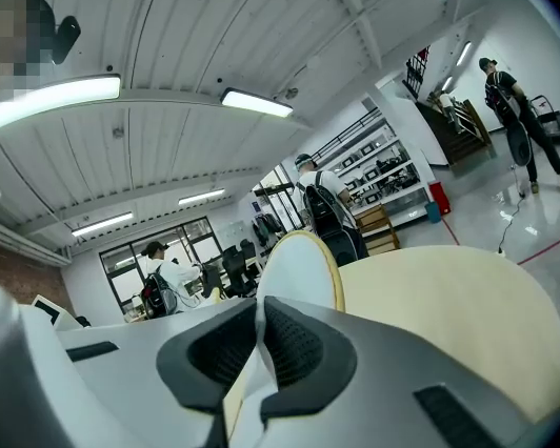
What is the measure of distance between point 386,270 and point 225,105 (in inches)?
84.87

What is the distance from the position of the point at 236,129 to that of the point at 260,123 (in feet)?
1.523

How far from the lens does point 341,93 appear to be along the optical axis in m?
2.665

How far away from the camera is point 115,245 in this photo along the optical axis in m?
2.831

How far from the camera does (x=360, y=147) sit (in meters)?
2.581

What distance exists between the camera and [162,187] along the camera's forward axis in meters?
2.546

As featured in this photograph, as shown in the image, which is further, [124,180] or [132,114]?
[124,180]

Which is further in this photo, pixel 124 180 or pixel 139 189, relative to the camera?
pixel 139 189

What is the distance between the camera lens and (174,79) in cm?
102.7

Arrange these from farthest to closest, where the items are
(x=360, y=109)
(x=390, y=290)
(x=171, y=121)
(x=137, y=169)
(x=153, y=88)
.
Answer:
(x=360, y=109)
(x=137, y=169)
(x=171, y=121)
(x=153, y=88)
(x=390, y=290)

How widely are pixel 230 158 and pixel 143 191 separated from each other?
75.43 inches

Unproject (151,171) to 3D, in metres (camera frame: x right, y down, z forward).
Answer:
(-2.170, -0.882, 2.101)

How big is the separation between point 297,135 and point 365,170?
1.910 metres

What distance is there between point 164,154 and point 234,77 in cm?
154.3

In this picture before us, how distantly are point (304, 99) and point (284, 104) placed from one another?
0.907 meters

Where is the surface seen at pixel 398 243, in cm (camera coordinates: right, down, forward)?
(177.1, 29.9, 213.3)

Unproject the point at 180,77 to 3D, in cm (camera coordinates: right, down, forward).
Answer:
(-96.8, -150.6, 105.0)

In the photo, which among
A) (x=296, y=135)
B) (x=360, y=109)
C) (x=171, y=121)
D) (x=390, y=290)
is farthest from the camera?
(x=360, y=109)

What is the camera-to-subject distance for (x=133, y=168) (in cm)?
175.6

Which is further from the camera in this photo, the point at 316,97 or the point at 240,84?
the point at 316,97

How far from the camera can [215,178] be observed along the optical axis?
349.4cm

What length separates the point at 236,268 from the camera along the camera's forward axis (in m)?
2.552

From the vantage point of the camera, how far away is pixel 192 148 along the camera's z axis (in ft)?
7.360
